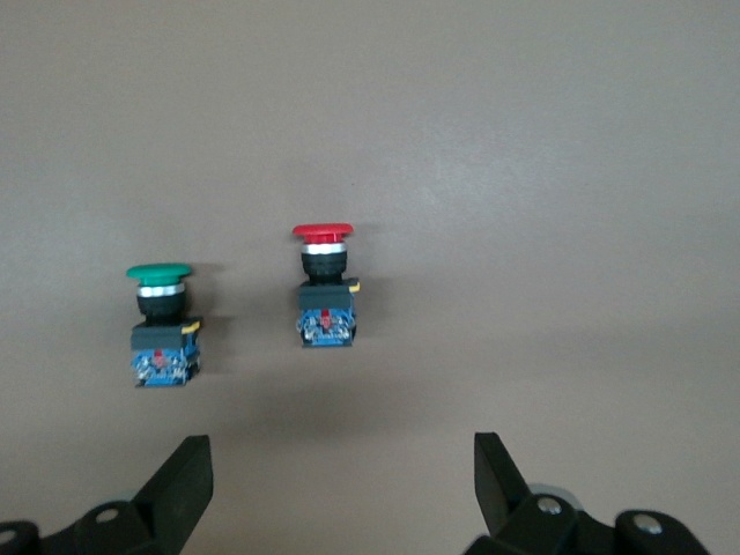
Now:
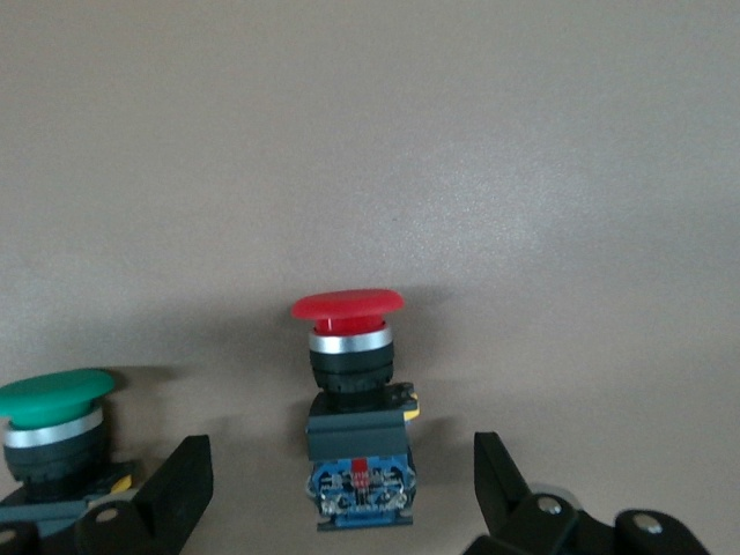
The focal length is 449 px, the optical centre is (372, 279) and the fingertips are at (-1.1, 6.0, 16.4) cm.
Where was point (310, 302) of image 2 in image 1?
[301, 228]
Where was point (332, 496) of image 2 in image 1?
[310, 329]
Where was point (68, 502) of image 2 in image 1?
[170, 327]
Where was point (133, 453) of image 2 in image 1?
[199, 312]
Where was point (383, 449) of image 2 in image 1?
[338, 305]
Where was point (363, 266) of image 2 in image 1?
[334, 210]
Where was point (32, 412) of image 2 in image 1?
[152, 276]
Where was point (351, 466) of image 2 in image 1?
[320, 313]
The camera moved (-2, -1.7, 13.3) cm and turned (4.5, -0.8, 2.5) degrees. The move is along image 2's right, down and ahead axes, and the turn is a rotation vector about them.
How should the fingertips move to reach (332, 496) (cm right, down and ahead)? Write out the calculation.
Same point in image 1: (310, 329)
Lens distortion: small
Without the rotation = (310, 329) rotated by (-4.5, 0.8, -2.5) degrees = (319, 368)
Shift in y = 368 − 496 = -128 px
Pixels from centre = 368 − 279 = 89 px
Depth = (focal length × move down − pixels from centre × move ahead) / shift = (449 × (-1.7) − 89 × 13.3) / (-128) = (-763.3 − 1183.7) / (-128) = -1947 / (-128) = 15.2 cm
Right of the camera = (x − centre x) × depth / focal length = (332 − 372) × 15.2 / 449 = -1.4 cm
Down from the camera = (y − centre y) × depth / focal length = (496 − 279) × 15.2 / 449 = 7.3 cm
Offset = (right, down, depth) − fingertips = (-1.4, 7.3, 15.2) − (-1.1, 6.0, 16.4) = (-0.3, 1.3, -1.2) cm
Between the fingers? maybe
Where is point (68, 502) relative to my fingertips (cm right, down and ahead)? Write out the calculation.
Same point in image 1: (170, 327)
Lens distortion: small
Without the rotation = (170, 327) rotated by (-4.5, 0.8, -2.5) degrees = (178, 371)
Shift in y = 371 − 502 = -131 px
Pixels from centre = 371 − 279 = 92 px
Depth = (focal length × move down − pixels from centre × move ahead) / shift = (449 × (-1.7) − 92 × 13.3) / (-131) = (-763.3 − 1223.6) / (-131) = -1986.9 / (-131) = 15.2 cm
Right of the camera = (x − centre x) × depth / focal length = (68 − 372) × 15.2 / 449 = -10.3 cm
Down from the camera = (y − centre y) × depth / focal length = (502 − 279) × 15.2 / 449 = 7.5 cm
Offset = (right, down, depth) − fingertips = (-10.3, 7.5, 15.2) − (-1.1, 6.0, 16.4) = (-9.2, 1.5, -1.2) cm
Between the fingers? no
